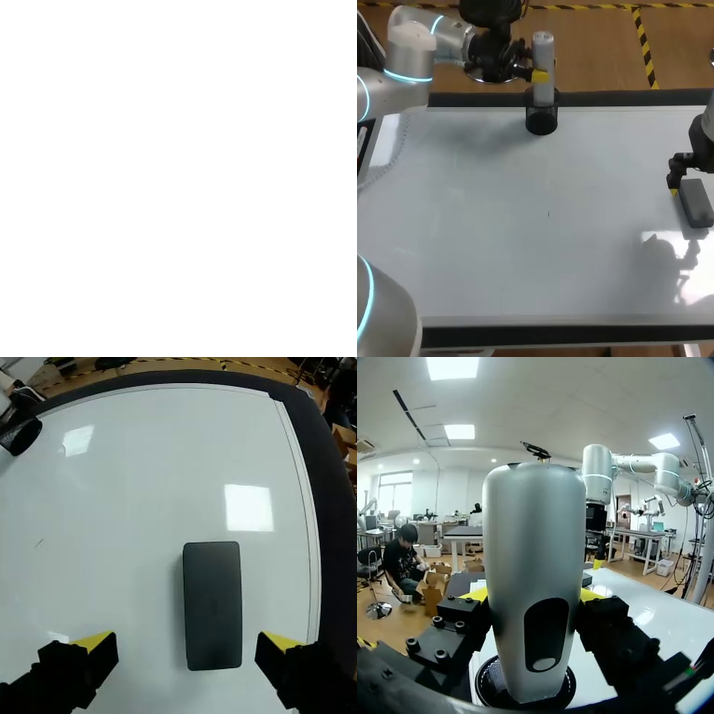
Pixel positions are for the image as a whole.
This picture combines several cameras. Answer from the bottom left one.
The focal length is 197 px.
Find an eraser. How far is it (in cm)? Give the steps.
Location: (213, 606)
Edges: (183, 606), (241, 605)
Size in the image = sqrt((241 - 183)^2 + (606 - 605)^2) = 58 px
True size ≈ 4.7 cm
Distance from the camera = focal length * true size / size in the image = 197 * 4.7 / 58 = 16.0 cm
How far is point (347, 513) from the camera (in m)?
0.199
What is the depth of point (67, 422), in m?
0.219
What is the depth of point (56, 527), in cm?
20.3
